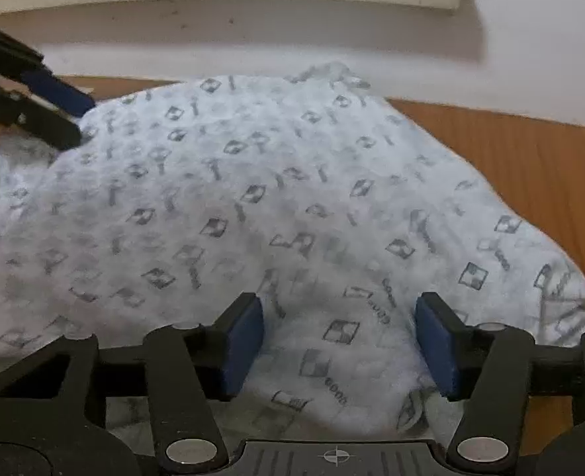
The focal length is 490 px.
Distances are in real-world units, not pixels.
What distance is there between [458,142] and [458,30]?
128 mm

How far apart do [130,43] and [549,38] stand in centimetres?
39.9

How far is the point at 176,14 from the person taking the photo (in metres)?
0.430

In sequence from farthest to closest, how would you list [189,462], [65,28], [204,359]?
[65,28]
[204,359]
[189,462]

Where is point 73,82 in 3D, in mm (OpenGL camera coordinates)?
(-228, 155, -454)

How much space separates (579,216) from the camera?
0.242 m

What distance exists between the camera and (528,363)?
81 millimetres

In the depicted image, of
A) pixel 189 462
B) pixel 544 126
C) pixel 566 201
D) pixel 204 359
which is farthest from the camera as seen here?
pixel 544 126

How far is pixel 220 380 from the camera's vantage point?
0.314 feet

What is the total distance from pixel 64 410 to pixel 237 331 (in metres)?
0.049

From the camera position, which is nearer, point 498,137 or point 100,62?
point 498,137

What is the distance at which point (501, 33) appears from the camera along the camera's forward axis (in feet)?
1.191

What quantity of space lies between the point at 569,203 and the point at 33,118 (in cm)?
31.2

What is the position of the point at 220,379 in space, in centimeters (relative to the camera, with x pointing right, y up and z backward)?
(-1.5, -2.8, -9.6)

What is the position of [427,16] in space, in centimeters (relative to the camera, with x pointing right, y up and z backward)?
(11.3, 18.9, -38.0)

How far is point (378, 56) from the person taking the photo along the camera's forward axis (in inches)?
16.32

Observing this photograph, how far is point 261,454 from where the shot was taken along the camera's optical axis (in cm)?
6.0

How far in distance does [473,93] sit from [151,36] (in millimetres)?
314

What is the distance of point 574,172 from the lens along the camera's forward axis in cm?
28.7

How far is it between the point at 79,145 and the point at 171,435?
0.784 ft

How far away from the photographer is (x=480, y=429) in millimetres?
63

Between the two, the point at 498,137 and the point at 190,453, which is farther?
the point at 498,137

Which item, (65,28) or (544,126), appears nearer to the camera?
(544,126)
